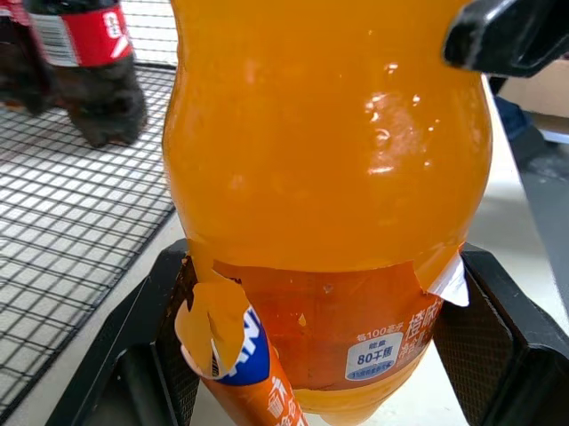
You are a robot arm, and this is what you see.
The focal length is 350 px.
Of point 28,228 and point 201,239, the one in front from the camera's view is point 201,239.
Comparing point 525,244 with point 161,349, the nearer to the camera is point 161,349.
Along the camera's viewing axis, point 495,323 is 6.3 cm out.
